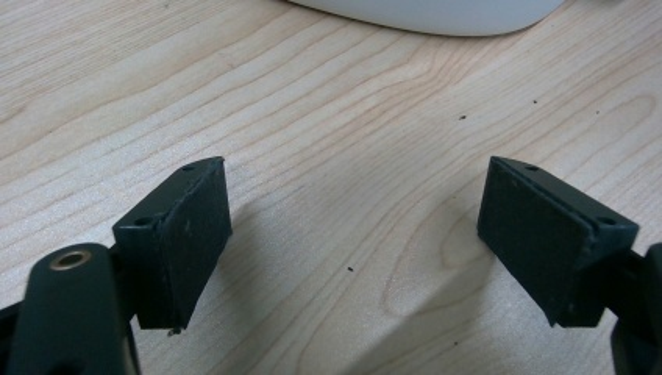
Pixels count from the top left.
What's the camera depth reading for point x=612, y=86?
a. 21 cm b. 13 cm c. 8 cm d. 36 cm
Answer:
b. 13 cm
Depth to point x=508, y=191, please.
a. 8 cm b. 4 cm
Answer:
a. 8 cm
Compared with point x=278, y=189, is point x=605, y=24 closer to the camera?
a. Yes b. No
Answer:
b. No
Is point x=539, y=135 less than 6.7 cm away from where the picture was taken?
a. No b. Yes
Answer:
a. No
